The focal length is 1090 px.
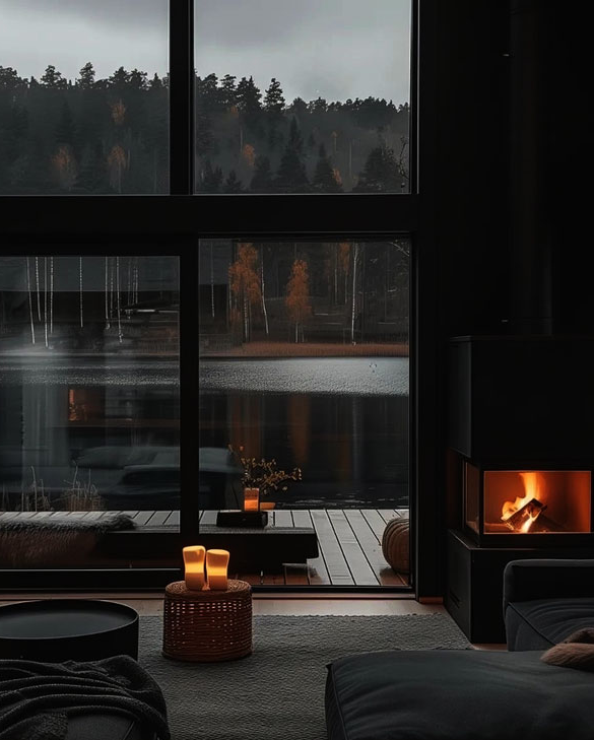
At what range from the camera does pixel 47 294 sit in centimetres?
597

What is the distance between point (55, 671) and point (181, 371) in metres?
2.75

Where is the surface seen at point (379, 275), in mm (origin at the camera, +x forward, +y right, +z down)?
(5983, 446, -514)

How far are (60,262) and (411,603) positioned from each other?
2.64 meters

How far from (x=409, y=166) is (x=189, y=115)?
4.02 feet

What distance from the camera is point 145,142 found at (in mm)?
5934

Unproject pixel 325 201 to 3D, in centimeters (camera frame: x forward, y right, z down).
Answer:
(585, 15, -90)

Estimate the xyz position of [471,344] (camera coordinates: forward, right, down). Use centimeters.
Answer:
(513, 81, -12)

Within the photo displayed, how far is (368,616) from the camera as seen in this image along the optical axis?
17.8ft

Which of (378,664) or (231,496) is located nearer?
(378,664)

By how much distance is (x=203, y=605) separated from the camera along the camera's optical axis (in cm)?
454

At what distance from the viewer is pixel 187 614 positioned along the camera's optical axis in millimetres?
4552

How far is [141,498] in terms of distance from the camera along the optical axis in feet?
19.6

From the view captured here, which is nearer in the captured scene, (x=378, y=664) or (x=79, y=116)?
(x=378, y=664)

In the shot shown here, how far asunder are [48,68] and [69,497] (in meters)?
2.37

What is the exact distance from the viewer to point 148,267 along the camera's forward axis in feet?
19.6

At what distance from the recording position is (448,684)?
3111 millimetres

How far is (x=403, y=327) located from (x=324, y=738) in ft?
9.04

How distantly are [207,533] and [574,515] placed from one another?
76.3 inches

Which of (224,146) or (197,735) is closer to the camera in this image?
(197,735)

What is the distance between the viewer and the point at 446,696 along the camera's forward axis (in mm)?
3030
